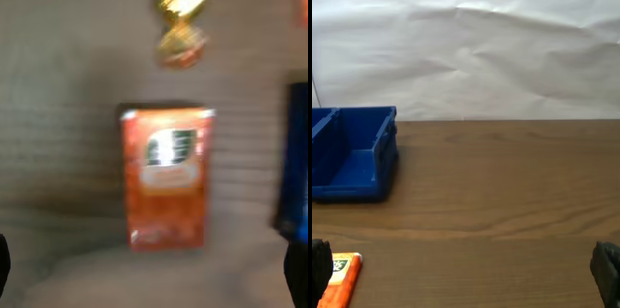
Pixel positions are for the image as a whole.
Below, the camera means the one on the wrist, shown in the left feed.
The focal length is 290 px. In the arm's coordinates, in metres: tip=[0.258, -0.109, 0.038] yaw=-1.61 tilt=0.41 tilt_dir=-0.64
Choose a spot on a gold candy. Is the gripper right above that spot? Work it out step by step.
Gold candy: at (179, 38)
Spot straight below the gripper: (124, 207)
Gap right in the picture: about 0.026 m
Gap up in the picture: about 0.082 m
Picture right, in the arm's axes = (cos(yaw), sin(yaw)) = (cos(-1.61), sin(-1.61)) = (-0.039, -0.999)
Picture up, in the arm's axes = (-sin(yaw), cos(yaw)) = (0.999, -0.039)
Move = gap right * picture right + gap up * picture up = 0.026 * (-0.039, -0.999) + 0.082 * (0.999, -0.039) = (0.081, -0.029) m
Goal = tip + move = (0.258, -0.109) + (0.081, -0.029) = (0.339, -0.138) m
Length of the move = sqrt(0.081^2 + (-0.029)^2) = 0.086 m
Lined up (within 0.02 m)? 0.086 >= 0.02, so no
